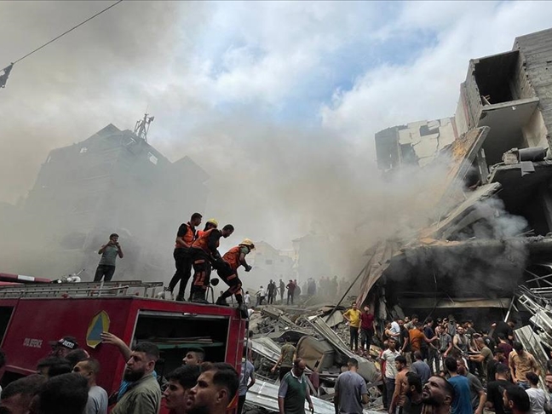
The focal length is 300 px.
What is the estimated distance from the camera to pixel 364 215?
1497 cm

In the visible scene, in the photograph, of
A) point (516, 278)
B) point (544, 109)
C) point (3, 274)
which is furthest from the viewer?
point (544, 109)

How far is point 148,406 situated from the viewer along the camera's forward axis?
2312 mm

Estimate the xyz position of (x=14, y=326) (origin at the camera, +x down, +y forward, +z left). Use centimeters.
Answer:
(170, 452, 367)

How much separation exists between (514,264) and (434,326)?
343cm

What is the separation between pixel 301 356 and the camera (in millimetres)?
8184

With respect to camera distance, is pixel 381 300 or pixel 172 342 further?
pixel 381 300

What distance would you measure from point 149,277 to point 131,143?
40.8 ft

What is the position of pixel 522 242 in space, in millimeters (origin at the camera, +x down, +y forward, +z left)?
(1186, 9295, -8267)

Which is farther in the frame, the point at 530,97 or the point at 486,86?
the point at 486,86

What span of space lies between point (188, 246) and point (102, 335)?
226 centimetres

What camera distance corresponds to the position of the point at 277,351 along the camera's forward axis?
847cm

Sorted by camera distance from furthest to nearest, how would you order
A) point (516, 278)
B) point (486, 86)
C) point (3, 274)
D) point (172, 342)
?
1. point (486, 86)
2. point (516, 278)
3. point (3, 274)
4. point (172, 342)

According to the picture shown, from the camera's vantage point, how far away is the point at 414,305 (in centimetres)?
1099

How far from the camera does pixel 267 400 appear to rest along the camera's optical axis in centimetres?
569

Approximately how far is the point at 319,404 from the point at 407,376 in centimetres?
304

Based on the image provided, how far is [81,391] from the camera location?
1638 millimetres

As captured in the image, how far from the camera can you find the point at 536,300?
28.4ft

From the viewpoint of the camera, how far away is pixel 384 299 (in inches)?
420

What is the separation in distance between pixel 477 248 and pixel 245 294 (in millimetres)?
8473

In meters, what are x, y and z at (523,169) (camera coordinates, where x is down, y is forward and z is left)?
(-1.44, 10.57, -9.43)

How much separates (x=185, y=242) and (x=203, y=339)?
164cm

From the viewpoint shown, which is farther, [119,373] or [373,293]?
[373,293]
